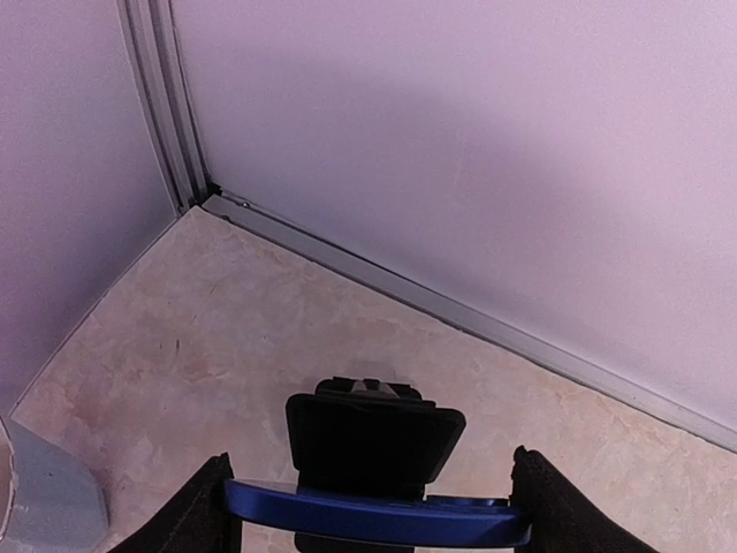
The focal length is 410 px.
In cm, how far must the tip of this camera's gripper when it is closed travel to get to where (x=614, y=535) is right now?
5.9

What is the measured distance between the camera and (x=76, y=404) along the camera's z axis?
0.236 m

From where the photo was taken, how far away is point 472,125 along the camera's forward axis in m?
0.217

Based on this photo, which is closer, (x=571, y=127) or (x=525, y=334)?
(x=571, y=127)

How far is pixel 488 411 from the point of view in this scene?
263mm

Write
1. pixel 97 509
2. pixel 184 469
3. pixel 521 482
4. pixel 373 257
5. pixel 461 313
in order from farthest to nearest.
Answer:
1. pixel 373 257
2. pixel 461 313
3. pixel 184 469
4. pixel 97 509
5. pixel 521 482

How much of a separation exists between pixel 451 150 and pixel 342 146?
0.265 feet

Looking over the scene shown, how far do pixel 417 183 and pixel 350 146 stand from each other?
53 mm

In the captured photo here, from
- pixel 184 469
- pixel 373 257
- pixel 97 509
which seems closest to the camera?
pixel 97 509

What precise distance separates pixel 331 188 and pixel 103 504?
0.279 meters

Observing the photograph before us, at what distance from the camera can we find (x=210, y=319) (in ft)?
0.953

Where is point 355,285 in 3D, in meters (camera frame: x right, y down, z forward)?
(-0.011, 0.006, 0.318)

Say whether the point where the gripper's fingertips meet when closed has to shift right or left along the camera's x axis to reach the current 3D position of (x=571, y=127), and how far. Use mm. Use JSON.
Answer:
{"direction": "right", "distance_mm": 106}

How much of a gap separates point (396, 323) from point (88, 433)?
9.61 inches

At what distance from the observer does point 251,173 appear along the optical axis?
1.143 ft

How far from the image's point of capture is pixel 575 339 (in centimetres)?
29.8

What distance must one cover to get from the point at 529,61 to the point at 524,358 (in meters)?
0.209

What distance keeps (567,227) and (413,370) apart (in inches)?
5.56

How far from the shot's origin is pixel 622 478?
0.232 m

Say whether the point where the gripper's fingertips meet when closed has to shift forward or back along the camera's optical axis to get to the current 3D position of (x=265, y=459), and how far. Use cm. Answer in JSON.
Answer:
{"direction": "forward", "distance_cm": 14.0}

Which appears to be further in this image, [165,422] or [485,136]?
[165,422]

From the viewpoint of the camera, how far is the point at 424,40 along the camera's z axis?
0.193 m

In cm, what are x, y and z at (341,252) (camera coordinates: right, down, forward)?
(-2.5, -2.1, 35.6)

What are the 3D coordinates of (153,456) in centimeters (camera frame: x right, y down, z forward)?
(-14.2, 11.8, 22.5)

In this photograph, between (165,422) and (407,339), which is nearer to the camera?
(165,422)

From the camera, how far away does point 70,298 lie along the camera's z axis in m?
0.303

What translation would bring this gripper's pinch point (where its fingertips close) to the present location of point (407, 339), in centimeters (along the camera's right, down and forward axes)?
(2.6, -0.6, 19.9)
